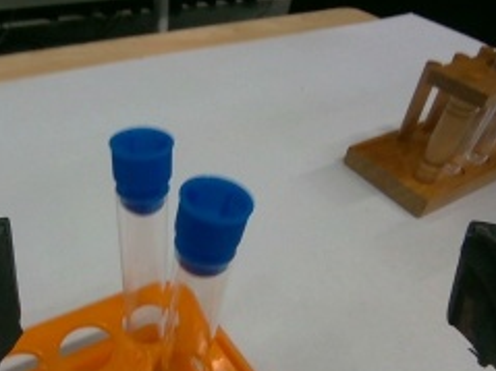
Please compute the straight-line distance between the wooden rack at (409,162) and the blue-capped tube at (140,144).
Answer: About 24.8cm
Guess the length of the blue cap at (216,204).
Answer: About 2.3cm
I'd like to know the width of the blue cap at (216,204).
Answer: About 1.4cm
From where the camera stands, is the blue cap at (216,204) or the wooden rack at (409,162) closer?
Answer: The blue cap
